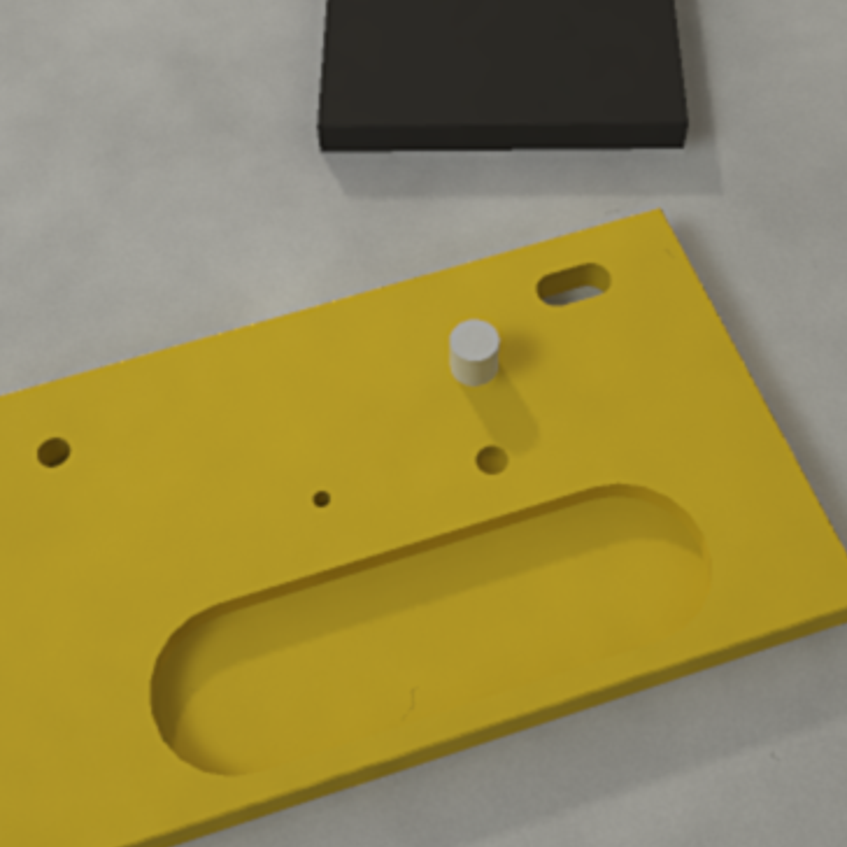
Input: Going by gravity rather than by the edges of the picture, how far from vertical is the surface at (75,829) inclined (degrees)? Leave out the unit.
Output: 90
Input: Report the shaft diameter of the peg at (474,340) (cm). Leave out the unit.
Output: 1.1
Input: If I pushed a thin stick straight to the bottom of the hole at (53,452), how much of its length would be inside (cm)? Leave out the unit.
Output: 0.9
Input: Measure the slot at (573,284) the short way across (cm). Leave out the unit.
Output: 1.0
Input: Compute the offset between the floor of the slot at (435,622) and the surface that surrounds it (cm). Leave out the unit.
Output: 0.6
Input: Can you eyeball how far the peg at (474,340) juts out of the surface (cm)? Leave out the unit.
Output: 1.1
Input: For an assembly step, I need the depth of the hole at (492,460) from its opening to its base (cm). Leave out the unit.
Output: 0.5
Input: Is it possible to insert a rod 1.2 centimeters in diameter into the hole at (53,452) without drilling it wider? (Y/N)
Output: N
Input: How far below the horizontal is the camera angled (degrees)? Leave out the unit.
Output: 61
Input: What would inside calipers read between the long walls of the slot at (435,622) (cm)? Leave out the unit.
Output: 3.7
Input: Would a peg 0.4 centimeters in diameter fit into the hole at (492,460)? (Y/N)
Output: Y
